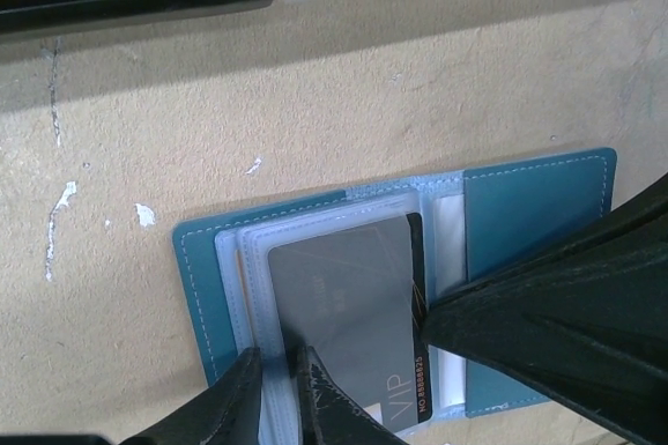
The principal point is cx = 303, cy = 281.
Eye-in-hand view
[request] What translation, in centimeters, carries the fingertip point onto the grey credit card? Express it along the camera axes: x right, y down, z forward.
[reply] (2.3, -2.2, 0.4)
